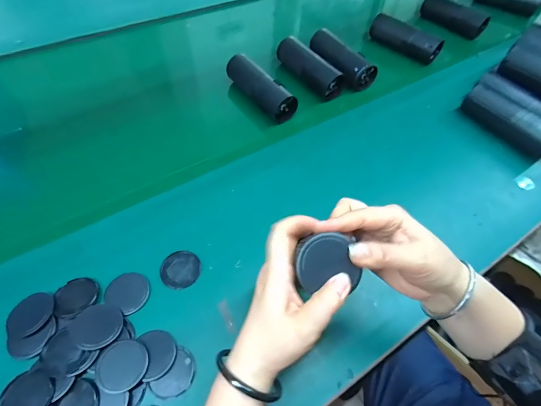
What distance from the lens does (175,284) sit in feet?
1.290

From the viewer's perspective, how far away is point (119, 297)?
37.7cm

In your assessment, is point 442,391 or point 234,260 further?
point 442,391

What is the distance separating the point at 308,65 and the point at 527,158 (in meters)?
0.433

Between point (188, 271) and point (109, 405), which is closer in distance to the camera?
point (109, 405)

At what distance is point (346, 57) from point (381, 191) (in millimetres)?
282

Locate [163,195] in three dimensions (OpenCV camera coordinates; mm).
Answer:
(-181, -13, 528)

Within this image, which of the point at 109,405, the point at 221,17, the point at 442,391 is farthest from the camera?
the point at 221,17

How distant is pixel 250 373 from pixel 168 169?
1.840 metres

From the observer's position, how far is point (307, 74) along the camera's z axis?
25.24 inches

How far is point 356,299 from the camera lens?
0.401 meters

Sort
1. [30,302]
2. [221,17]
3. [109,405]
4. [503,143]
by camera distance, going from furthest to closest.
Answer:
[221,17]
[503,143]
[30,302]
[109,405]

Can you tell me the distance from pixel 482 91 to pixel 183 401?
69.6 cm

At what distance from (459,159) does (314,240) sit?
0.459 metres

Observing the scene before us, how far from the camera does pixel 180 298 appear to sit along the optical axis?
1.261 ft

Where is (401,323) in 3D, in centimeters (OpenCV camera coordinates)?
(15.9, 14.7, 38.1)

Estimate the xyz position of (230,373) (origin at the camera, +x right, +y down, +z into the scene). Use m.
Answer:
(-0.031, 0.135, 0.248)

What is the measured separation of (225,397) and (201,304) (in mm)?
144

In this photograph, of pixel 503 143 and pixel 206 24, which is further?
pixel 206 24

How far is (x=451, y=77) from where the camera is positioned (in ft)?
2.038

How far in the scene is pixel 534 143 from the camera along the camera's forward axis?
1.764ft

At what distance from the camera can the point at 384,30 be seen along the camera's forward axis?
737 millimetres

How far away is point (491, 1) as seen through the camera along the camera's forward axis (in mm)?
974
